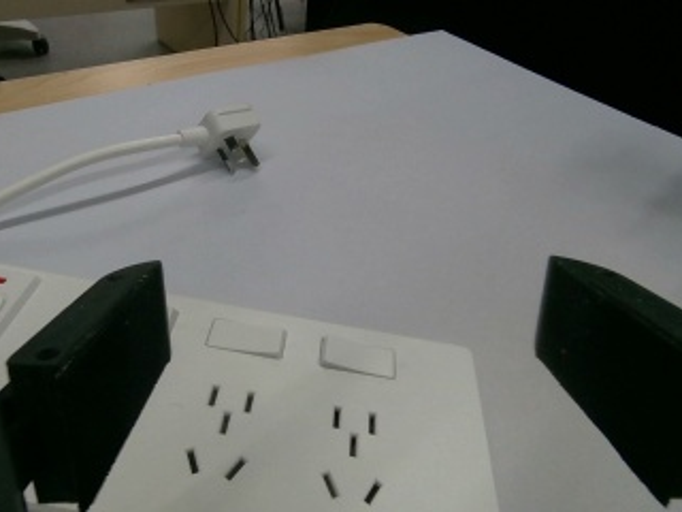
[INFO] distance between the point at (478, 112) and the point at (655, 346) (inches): 15.4
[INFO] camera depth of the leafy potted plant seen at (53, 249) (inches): Leafy potted plant not visible
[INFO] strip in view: Yes
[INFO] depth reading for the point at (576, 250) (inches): 11.9
